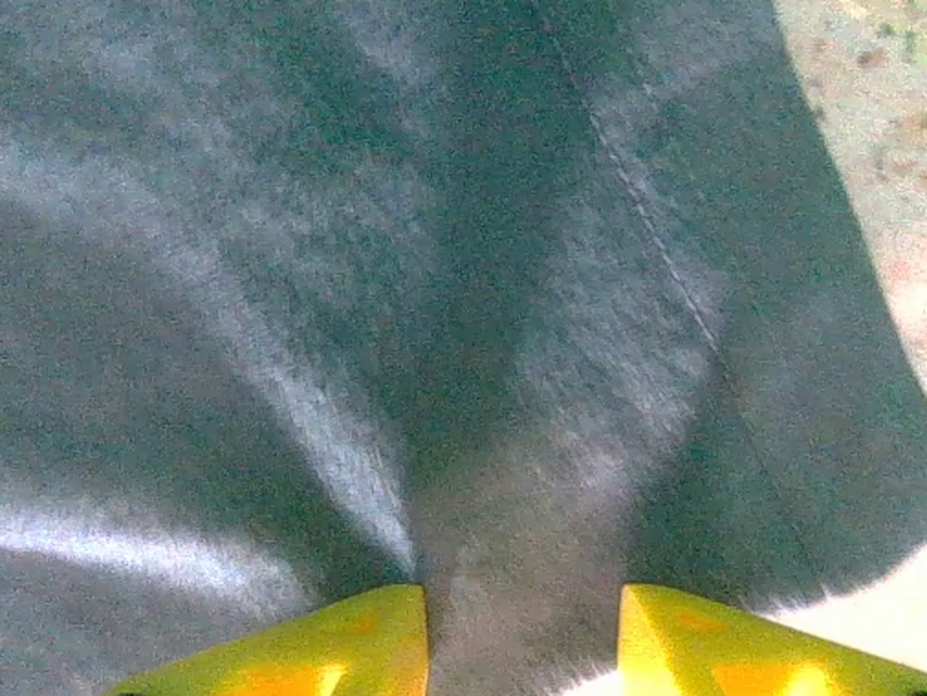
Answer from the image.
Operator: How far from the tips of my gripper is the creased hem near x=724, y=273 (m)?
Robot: 0.051 m.
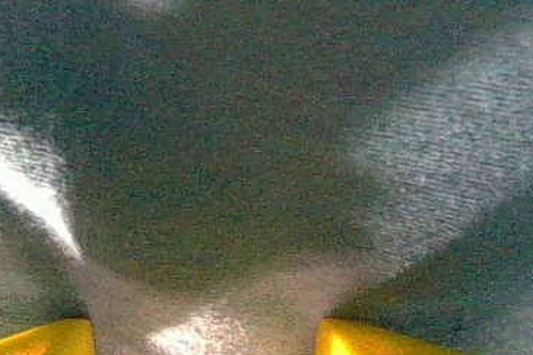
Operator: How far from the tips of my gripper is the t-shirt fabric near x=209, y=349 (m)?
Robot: 0.005 m.
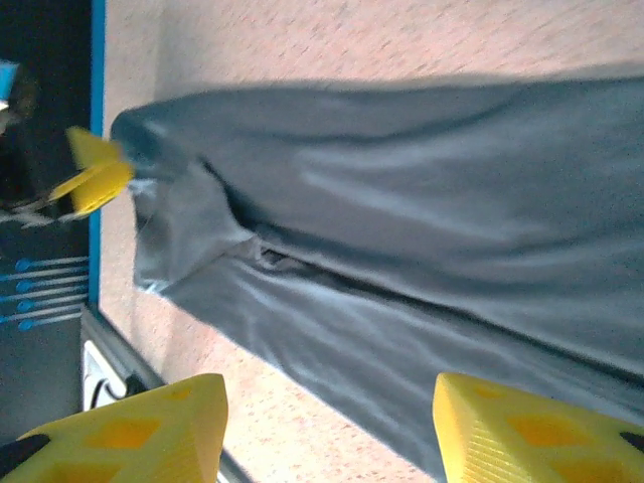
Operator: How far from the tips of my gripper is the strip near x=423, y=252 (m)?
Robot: 0.168 m.
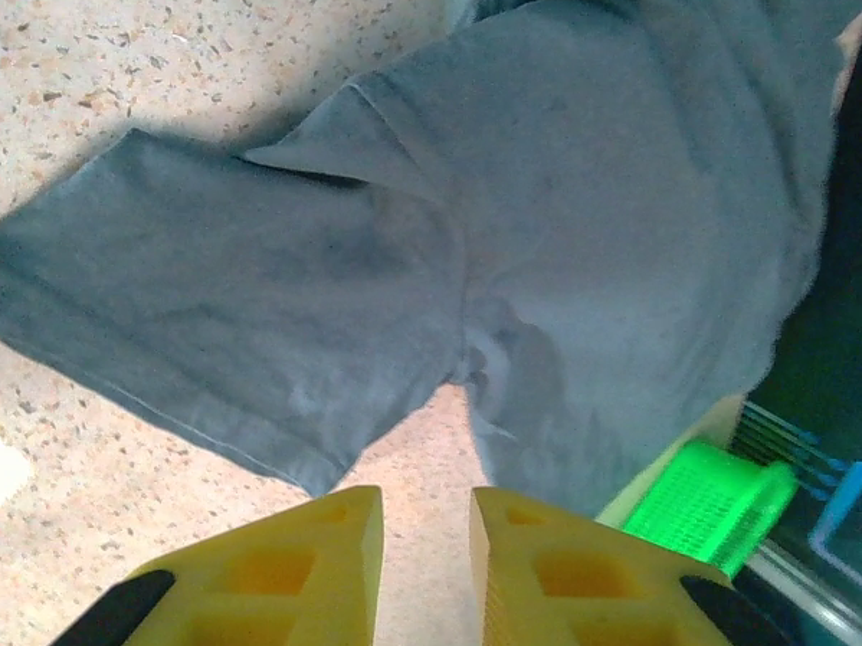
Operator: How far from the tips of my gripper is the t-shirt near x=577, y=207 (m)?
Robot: 0.251 m.
